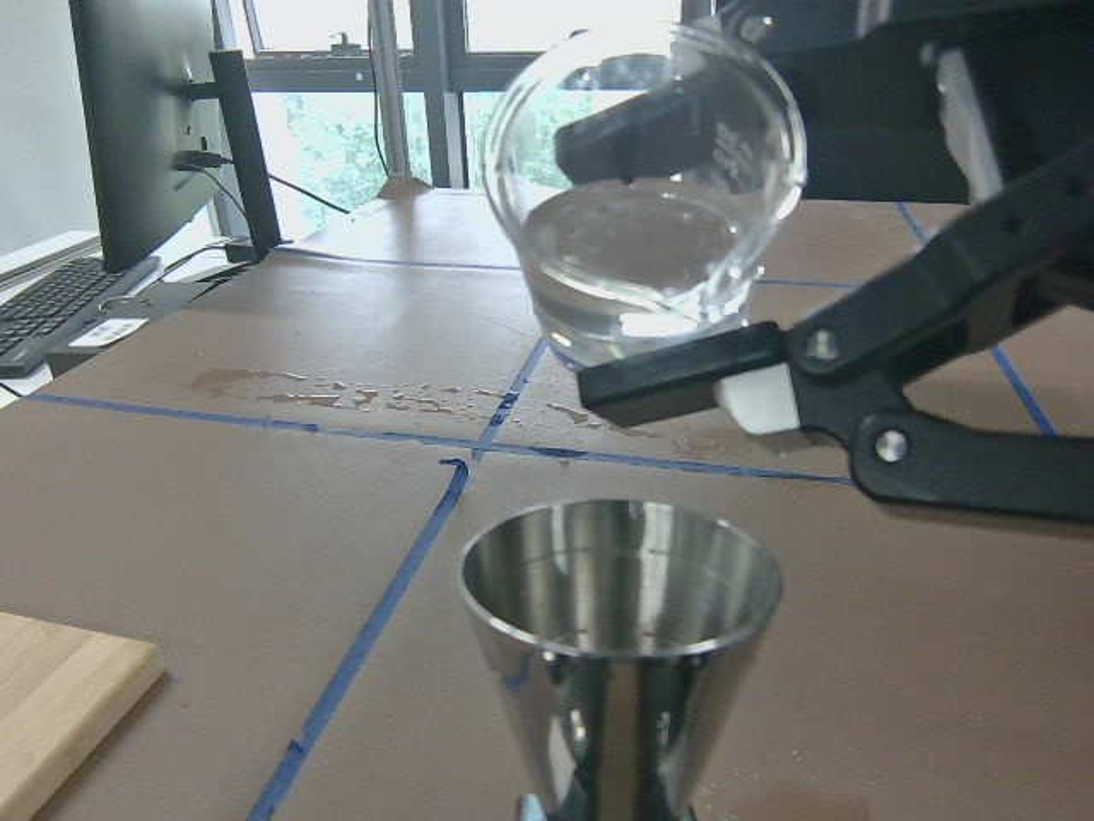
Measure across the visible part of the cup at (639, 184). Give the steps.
Real size ≈ 5.2 cm
Opposite edges: (498, 220), (803, 144)
Size in the image = √((803 − 498)² + (220 − 144)²) = 314 px
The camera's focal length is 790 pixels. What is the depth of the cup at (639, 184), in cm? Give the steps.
Depth = focal length × real size / size in the image = 790 × 5.2 / 314 = 13.1 cm
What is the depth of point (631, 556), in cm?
22.3
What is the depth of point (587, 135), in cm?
13.9
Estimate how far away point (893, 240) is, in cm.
100.9
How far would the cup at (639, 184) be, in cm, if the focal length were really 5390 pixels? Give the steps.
Depth = focal length × real size / size in the image = 5390 × 5.2 / 314 = 89.3 cm
